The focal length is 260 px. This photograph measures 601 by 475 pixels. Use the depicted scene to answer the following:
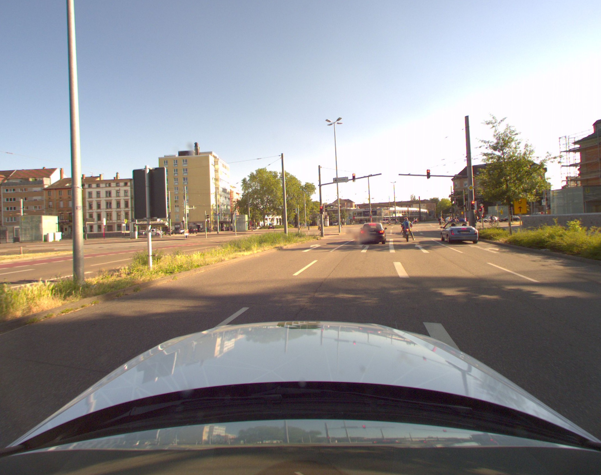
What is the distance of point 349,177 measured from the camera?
1028 inches

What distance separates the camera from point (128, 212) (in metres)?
78.2

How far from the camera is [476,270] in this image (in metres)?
8.06

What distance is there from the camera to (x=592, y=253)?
30.1 ft

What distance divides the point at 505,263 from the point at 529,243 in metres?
5.99

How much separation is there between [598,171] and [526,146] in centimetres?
3240

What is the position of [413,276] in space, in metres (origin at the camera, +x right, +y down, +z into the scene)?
(3.05, 1.04, 7.37)

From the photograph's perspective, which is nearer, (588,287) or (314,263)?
(588,287)

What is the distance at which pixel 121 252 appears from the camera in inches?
665

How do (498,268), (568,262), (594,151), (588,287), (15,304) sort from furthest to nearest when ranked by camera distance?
(594,151) → (568,262) → (498,268) → (588,287) → (15,304)

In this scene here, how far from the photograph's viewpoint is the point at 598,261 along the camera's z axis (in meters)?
8.70

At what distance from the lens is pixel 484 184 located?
17.6m

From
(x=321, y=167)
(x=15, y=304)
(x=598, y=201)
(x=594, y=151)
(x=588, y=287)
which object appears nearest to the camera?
(x=15, y=304)

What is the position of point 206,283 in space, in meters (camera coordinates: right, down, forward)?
(-2.42, 1.15, 6.78)

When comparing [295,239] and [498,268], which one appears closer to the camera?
[498,268]

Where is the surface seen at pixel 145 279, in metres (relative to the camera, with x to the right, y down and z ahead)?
(-3.91, 1.04, 6.65)

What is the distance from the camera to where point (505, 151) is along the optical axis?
52.9 ft

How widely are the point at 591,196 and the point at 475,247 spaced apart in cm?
2656

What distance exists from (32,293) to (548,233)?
17763mm

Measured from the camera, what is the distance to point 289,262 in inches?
395

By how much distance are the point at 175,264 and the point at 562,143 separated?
167ft

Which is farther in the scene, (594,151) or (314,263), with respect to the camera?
(594,151)

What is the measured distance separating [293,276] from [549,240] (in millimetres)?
12080
